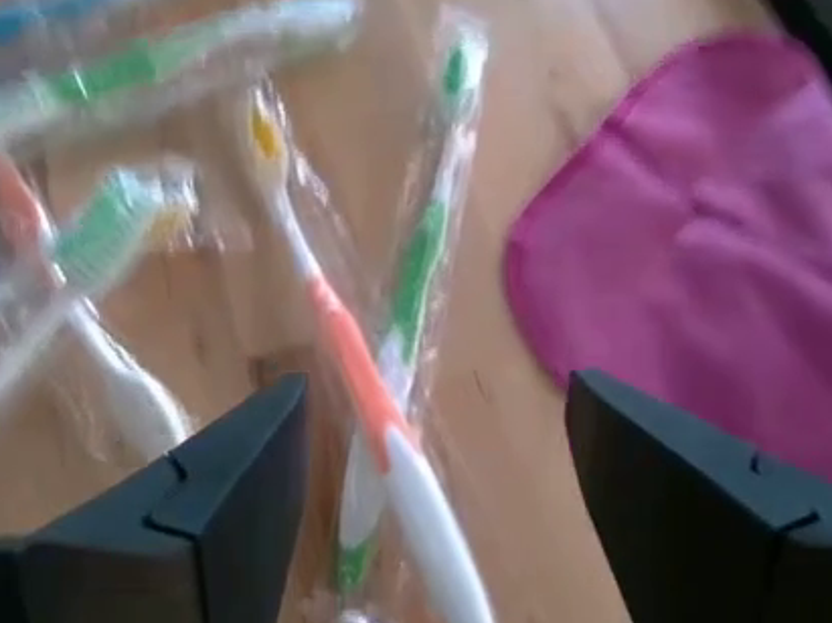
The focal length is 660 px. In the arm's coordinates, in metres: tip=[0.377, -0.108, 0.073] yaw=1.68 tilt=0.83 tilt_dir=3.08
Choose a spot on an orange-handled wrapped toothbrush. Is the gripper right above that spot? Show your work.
Orange-handled wrapped toothbrush: at (367, 387)
Spot straight below the gripper: (378, 466)
Offset right in the picture: about -0.005 m
Offset up in the picture: about 0.021 m
Picture right, in the arm's axes = (cos(yaw), sin(yaw)) = (cos(1.68), sin(1.68)) = (-0.109, 0.994)
Picture up, in the arm's axes = (-sin(yaw), cos(yaw)) = (-0.994, -0.109)
Move = offset right * picture right + offset up * picture up = -0.005 * (-0.109, 0.994) + 0.021 * (-0.994, -0.109) = (-0.020, -0.007) m
Target = tip + move = (0.377, -0.108) + (-0.020, -0.007) = (0.357, -0.115) m
Length of the move = sqrt((-0.020)^2 + (-0.007)^2) = 0.021 m
Lined up (within 0.02 m)? 0.021 >= 0.02, so no
